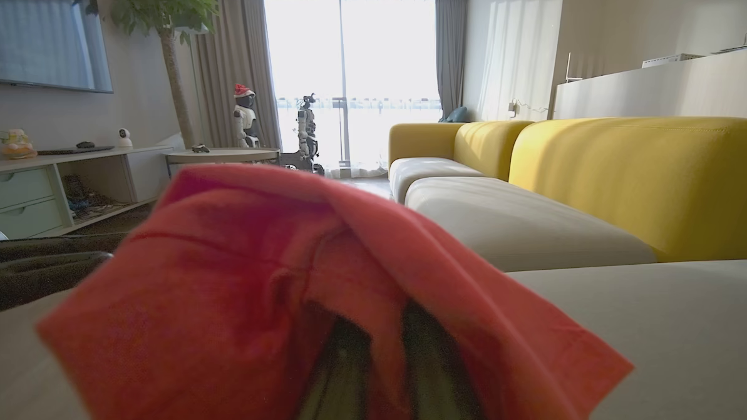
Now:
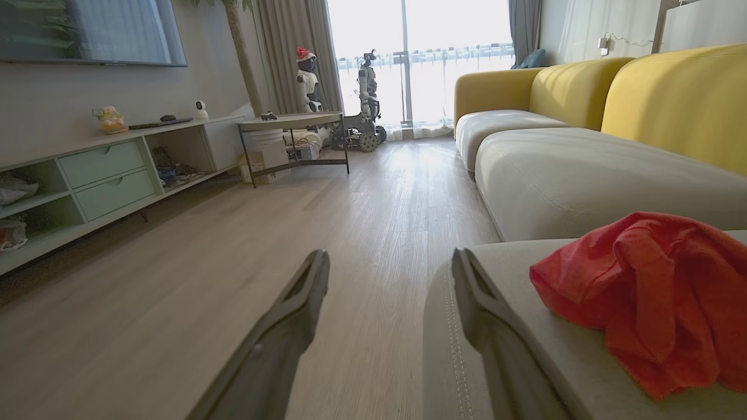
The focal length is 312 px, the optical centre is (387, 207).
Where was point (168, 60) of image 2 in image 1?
[91, 85]
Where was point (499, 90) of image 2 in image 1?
[429, 139]
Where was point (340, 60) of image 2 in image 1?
[279, 99]
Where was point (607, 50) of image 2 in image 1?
[514, 113]
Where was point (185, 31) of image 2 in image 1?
[114, 58]
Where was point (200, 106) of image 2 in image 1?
[123, 134]
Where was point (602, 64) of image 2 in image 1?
[509, 125]
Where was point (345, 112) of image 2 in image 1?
[282, 149]
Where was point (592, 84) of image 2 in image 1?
[501, 141]
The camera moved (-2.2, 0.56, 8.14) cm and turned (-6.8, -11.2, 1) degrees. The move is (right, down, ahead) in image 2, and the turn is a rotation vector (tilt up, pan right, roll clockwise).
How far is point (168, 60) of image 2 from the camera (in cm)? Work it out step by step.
Same point in image 1: (91, 85)
Lens distortion: too large to triangulate
Estimated depth ≈ 211.9 cm
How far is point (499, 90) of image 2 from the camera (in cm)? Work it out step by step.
Same point in image 1: (429, 139)
Lens distortion: small
Without the rotation = (429, 139) rotated by (6.8, 11.2, -1) degrees = (495, 93)
Shift in x = 495 - 499 = -4 px, too small to triangulate
Estimated depth ≈ 268.6 cm
